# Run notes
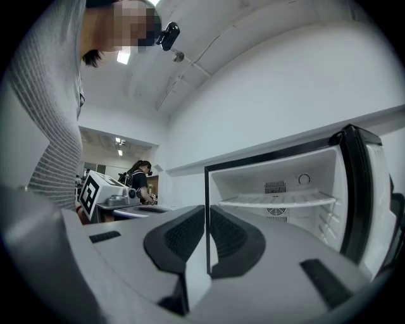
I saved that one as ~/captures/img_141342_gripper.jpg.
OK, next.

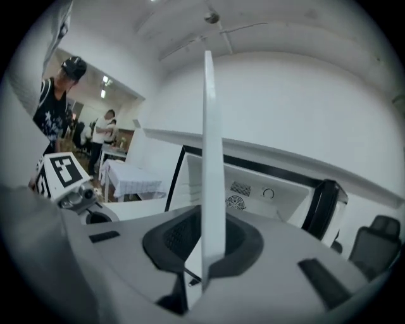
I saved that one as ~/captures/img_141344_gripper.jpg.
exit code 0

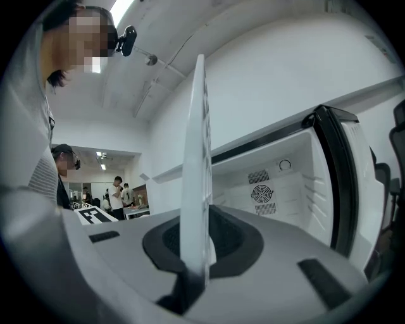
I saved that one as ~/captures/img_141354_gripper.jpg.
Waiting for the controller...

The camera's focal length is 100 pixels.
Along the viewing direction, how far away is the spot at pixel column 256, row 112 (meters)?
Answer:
Looks like 0.77 meters.
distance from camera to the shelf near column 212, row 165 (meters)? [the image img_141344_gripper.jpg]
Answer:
The depth is 0.08 meters.
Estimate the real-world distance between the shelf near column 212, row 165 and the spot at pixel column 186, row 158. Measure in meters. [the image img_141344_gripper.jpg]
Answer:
It comes to 0.26 meters.
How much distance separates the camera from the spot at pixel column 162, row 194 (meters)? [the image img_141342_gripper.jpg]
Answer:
Roughly 2.44 meters.
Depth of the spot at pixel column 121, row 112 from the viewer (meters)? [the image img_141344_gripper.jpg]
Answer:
Roughly 3.08 meters from the viewpoint.
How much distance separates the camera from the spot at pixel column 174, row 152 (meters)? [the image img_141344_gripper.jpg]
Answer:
It's about 1.50 meters away.
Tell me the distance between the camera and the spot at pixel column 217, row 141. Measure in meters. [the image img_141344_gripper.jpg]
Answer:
Its depth is about 0.08 meters.
